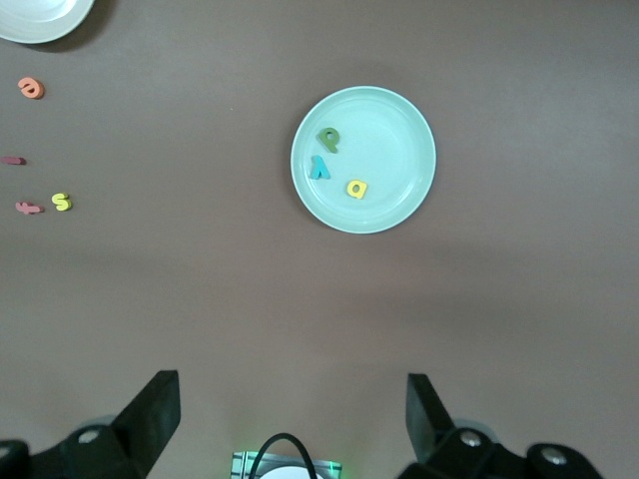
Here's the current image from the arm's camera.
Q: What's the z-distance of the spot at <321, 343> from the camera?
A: Roughly 24.7 inches.
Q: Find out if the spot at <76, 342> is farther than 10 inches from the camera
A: yes
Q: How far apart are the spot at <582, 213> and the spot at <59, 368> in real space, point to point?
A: I'd say 34.2 inches.
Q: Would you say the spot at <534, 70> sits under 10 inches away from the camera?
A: no
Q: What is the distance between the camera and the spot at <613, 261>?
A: About 23.5 inches.
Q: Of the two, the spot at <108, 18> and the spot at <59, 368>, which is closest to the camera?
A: The spot at <108, 18> is closer to the camera.
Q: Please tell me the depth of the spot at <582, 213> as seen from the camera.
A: I'd estimate 22.7 inches.
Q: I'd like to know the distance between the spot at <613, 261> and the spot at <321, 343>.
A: My estimate is 18.7 inches.
